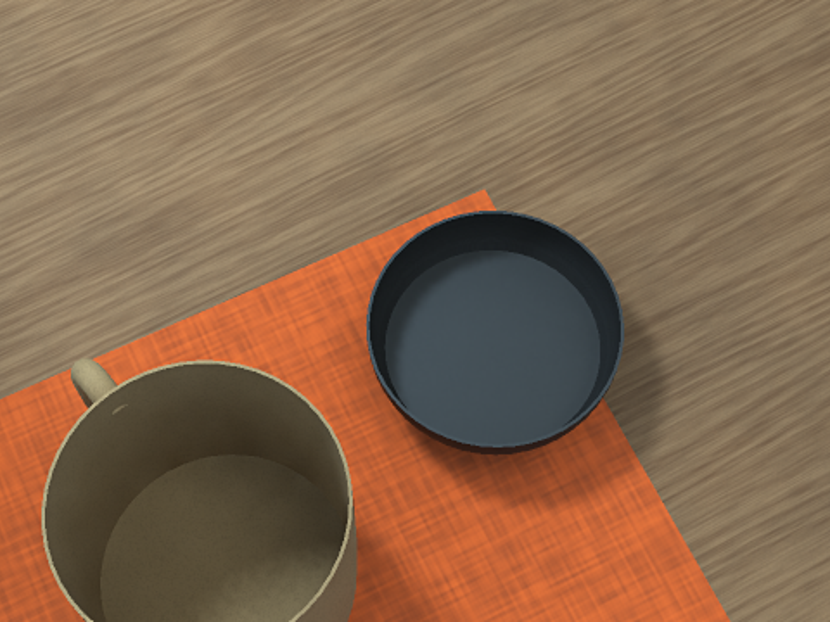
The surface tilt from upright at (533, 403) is 90 degrees.
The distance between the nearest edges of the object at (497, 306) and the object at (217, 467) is 1.4 inches.
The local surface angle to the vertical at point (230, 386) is 0 degrees.
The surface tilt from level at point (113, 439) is 89 degrees.
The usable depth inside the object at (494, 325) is 0.8 inches.
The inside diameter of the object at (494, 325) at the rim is 3.6 inches.
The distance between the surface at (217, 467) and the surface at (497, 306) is 4.8 inches.
